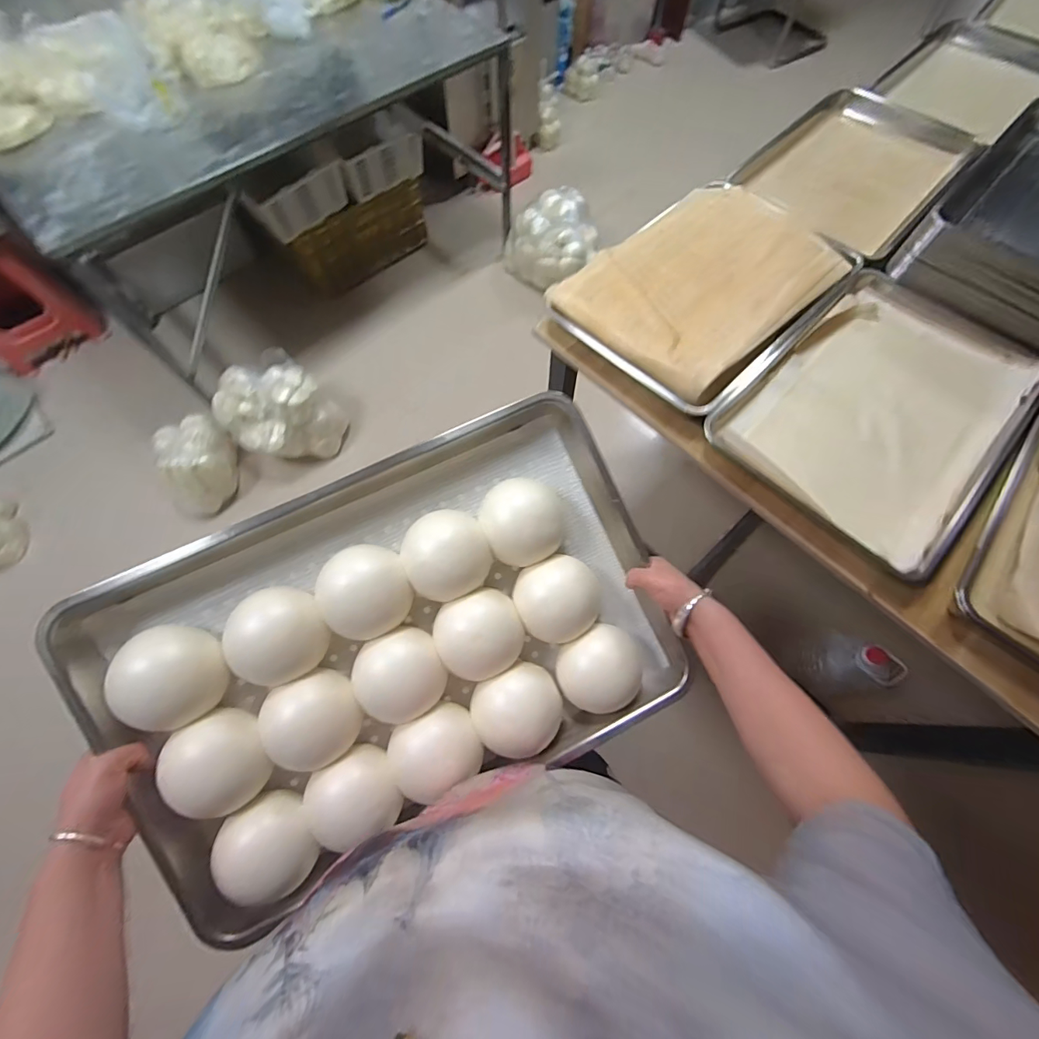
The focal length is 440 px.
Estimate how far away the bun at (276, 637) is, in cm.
47.2
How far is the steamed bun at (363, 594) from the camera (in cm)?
48.3
